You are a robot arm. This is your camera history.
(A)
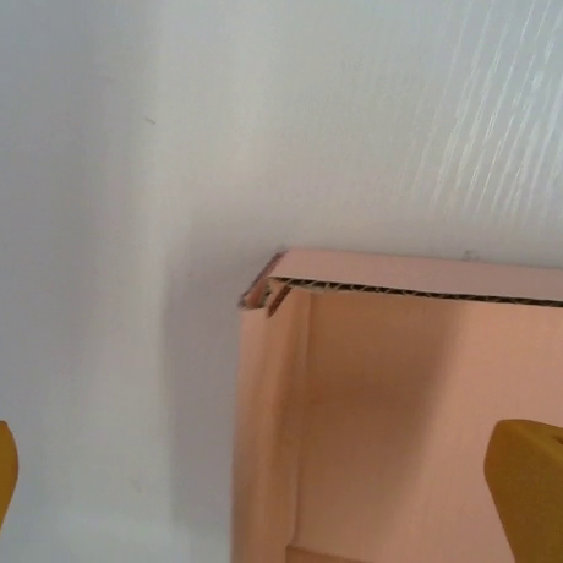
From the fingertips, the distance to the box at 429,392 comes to 6.1 centimeters.
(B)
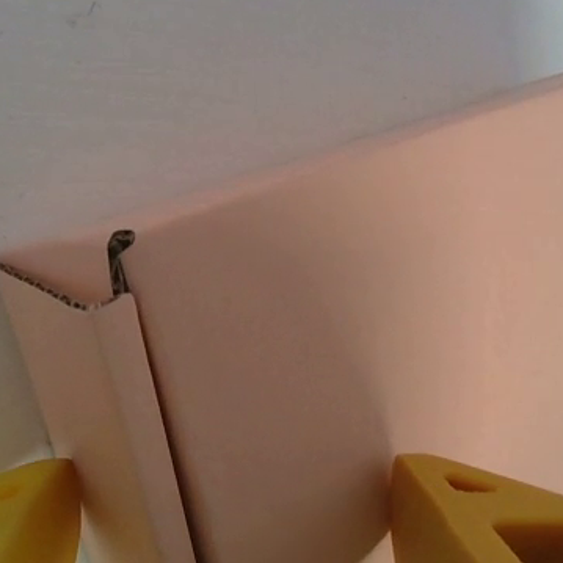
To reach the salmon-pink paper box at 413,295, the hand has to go right.
